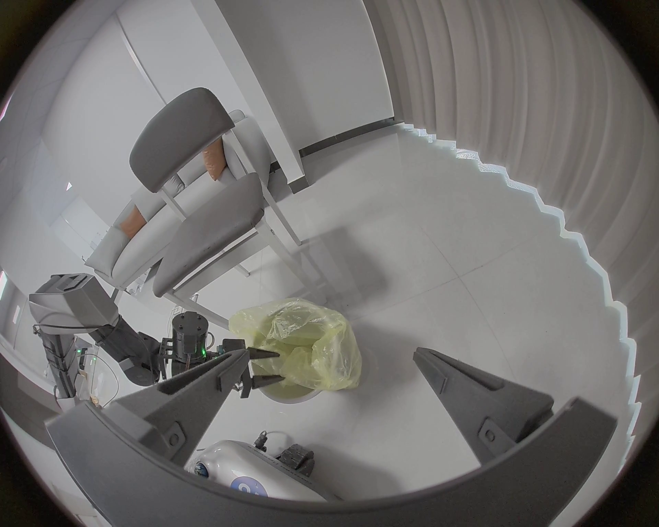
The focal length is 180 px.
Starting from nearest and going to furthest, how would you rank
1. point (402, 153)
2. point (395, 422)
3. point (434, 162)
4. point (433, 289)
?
point (395, 422)
point (433, 289)
point (434, 162)
point (402, 153)

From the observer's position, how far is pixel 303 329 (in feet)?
1.253

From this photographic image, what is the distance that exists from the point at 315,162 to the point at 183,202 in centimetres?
117.2

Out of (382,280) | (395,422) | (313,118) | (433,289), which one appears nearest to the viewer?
(395,422)

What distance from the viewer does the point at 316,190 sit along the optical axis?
118.5 centimetres

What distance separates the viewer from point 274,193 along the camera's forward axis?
141.3 centimetres

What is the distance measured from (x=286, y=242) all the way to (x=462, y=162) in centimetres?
123.6

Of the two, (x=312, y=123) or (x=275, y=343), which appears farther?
(x=312, y=123)

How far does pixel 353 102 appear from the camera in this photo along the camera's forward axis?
1.352m

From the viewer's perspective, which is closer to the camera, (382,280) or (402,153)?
(382,280)

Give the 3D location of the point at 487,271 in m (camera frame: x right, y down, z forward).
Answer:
(0.570, 0.026, 0.506)

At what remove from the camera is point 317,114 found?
1.403 m

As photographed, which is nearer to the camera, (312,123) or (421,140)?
(421,140)

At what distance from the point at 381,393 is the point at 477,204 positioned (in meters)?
0.899

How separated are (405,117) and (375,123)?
326mm

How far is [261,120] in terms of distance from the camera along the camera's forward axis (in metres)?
0.857

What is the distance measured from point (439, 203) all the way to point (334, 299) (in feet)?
2.204

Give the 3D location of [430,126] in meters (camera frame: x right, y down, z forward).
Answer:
(0.821, -1.107, 1.091)

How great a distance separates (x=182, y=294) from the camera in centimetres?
39.5

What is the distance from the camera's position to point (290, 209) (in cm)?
115.8

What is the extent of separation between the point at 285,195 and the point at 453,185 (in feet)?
3.774

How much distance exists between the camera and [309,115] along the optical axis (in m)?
1.392

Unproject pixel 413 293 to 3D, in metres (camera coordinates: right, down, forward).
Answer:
(0.289, 0.102, 0.573)
